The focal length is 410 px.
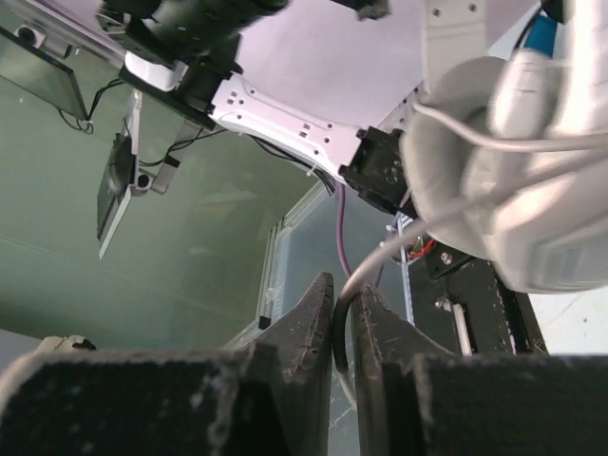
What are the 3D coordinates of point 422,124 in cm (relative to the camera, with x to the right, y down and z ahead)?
(6.6, -5.8, 22.3)

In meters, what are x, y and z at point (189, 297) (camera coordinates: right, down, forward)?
(-0.449, 0.277, 1.672)

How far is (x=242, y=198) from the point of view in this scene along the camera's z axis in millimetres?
1353

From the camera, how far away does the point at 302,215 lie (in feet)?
3.153

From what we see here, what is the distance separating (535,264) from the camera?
0.514 feet

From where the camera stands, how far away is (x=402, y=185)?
44.3cm

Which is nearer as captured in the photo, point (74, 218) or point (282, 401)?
point (282, 401)

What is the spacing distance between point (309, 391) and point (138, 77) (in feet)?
1.650

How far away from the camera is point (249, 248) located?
1.501m

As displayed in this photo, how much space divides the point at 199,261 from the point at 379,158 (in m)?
1.205

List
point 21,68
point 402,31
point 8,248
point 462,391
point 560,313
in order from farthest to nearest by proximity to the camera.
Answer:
point 8,248 > point 21,68 > point 402,31 > point 560,313 > point 462,391

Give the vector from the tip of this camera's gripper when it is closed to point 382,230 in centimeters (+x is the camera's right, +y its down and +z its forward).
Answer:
(11.1, -1.4, 49.0)

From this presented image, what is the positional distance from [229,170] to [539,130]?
1.207m

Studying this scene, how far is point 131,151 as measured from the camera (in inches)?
26.49

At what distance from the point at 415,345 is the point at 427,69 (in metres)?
0.218

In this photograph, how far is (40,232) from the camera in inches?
55.59

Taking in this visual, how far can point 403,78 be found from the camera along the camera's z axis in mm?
730

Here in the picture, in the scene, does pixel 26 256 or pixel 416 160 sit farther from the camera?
pixel 26 256

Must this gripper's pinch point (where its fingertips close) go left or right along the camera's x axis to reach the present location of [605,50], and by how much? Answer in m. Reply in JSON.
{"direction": "right", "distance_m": 0.067}

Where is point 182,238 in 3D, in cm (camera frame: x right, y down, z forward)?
(-41.7, 3.8, 147.2)

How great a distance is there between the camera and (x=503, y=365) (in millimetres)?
32

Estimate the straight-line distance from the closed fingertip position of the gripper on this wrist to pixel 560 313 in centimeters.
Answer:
28.7

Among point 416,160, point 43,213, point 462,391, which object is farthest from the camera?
point 43,213

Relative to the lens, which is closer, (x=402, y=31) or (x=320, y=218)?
(x=402, y=31)

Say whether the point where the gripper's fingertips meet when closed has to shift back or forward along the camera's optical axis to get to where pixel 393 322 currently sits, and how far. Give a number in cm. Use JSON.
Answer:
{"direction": "back", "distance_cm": 5.7}

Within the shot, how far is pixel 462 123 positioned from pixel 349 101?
58.4 centimetres

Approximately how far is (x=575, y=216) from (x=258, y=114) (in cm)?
42.3
